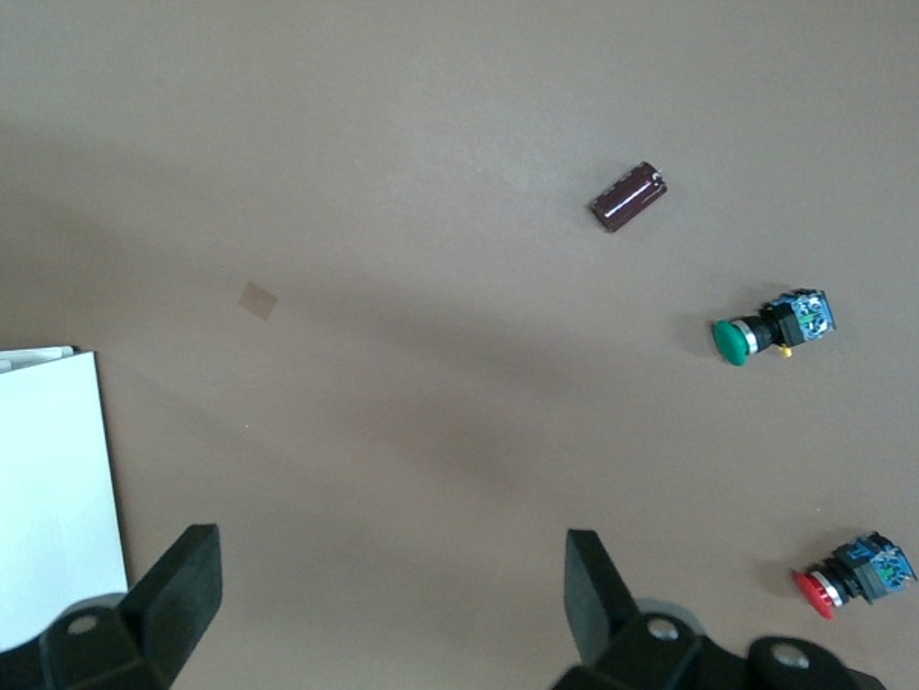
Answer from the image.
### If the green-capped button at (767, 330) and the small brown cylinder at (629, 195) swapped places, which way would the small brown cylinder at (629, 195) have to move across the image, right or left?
right

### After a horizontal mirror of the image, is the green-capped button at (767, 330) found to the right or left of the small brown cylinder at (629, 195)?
left

